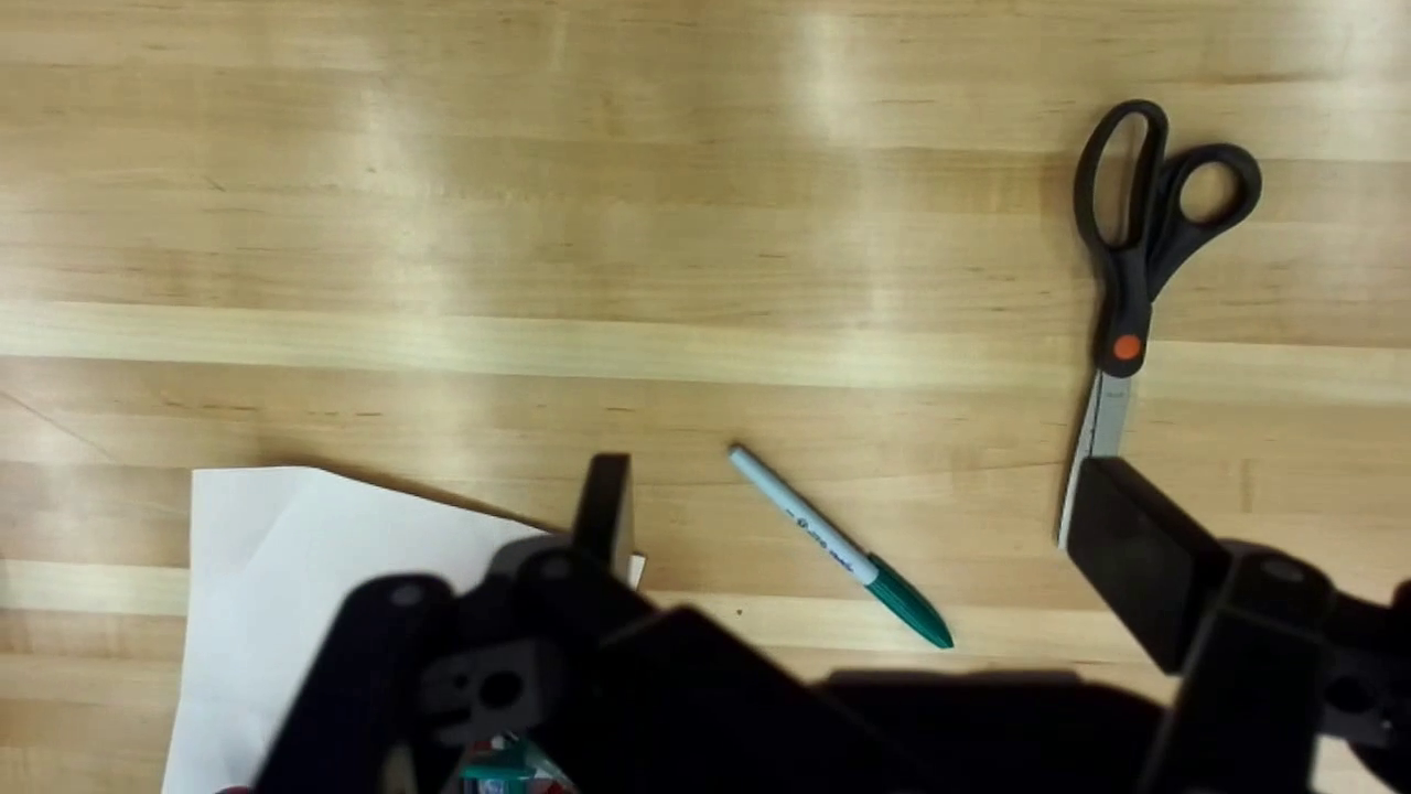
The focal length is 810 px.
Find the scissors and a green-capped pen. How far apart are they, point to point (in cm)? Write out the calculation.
Scissors: at (1124, 298), depth ≈ 34.3 cm
Green-capped pen: at (816, 529), depth ≈ 37.6 cm
Gap in the image plane ≈ 16.3 cm
Depth gap = 37.6 − 34.3 = 3.3 cm
Straight-line distance = √(gap in the image plane² + depth gap²) = √(16.3² + 3.3²) = 16.6 cm
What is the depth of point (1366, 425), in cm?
36.5
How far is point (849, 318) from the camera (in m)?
0.364
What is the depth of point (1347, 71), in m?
0.333
